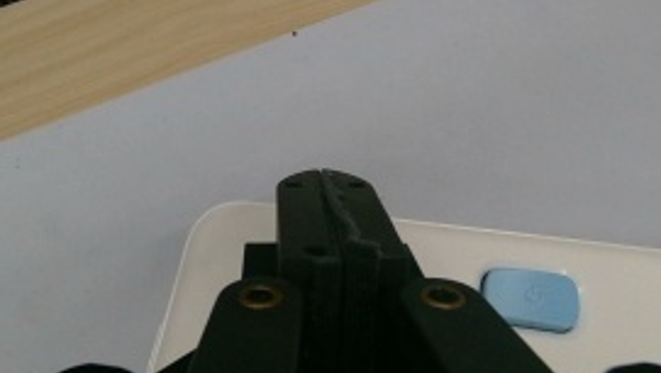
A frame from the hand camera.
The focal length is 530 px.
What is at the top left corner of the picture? A light wooden surface
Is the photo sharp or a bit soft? The photo is a bit soft and low in detail.
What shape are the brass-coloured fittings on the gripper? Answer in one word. Round
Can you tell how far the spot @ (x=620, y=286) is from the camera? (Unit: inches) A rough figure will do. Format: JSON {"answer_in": 4}
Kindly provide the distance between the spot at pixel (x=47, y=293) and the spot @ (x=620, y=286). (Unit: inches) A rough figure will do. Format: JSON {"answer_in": 6}
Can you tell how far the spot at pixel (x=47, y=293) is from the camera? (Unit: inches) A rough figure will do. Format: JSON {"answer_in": 6}
